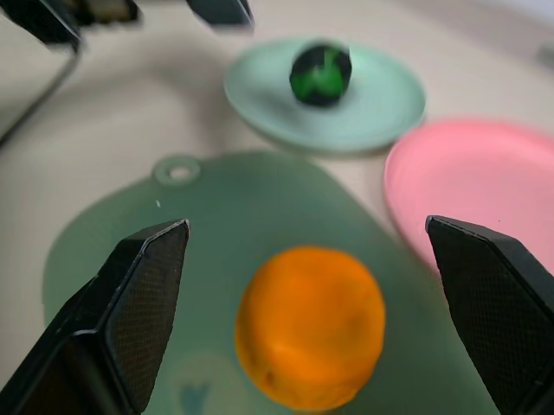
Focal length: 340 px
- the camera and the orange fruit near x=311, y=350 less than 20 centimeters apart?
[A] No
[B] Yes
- B
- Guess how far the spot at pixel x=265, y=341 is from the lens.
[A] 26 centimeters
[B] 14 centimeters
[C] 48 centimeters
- B
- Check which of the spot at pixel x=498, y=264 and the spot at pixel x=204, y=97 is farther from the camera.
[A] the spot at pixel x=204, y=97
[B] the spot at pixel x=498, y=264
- A
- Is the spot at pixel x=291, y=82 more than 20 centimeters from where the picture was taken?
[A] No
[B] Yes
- B
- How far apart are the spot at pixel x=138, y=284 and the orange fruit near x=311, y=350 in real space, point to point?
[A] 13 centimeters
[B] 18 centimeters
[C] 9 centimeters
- C
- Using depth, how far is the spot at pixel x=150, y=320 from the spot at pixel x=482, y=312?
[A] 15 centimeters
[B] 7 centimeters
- B
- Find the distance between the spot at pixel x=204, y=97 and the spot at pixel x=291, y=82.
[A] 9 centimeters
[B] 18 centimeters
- A
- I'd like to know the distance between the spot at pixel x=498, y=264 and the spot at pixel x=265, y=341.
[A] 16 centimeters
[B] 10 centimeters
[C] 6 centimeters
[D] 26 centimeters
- B
